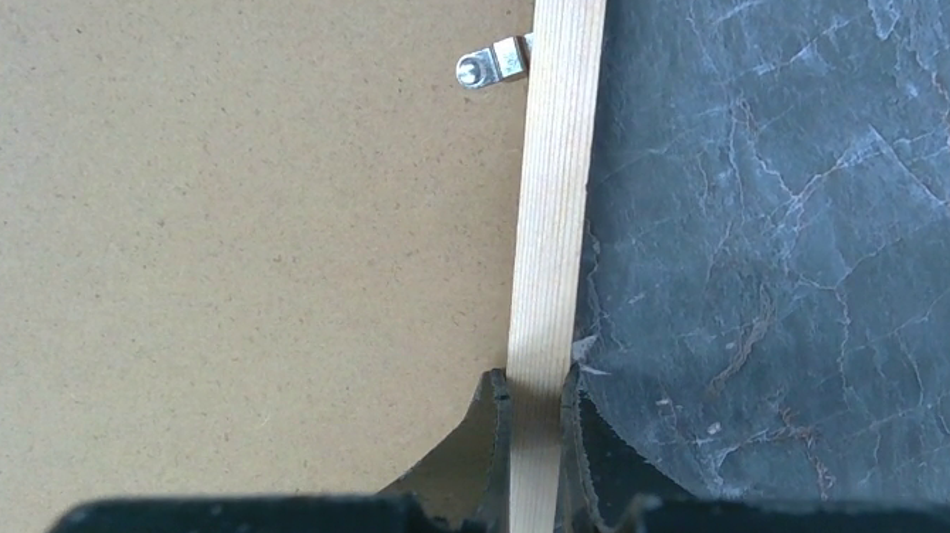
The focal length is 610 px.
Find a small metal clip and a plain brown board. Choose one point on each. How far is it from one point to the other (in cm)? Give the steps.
Small metal clip: pixel (492, 65), depth ~ 14.0 cm
Plain brown board: pixel (233, 167), depth ~ 14.8 cm
Difference in the image plane ~ 6.7 cm
Depth difference = 14.8 - 14.0 = 0.8 cm
Distance = sqrt(difference in the image plane**2 + depth difference**2) = sqrt(6.7**2 + 0.8**2) = 6.7 cm
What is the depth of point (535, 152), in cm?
13.8
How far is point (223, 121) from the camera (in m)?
0.145
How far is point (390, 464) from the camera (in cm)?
16.5
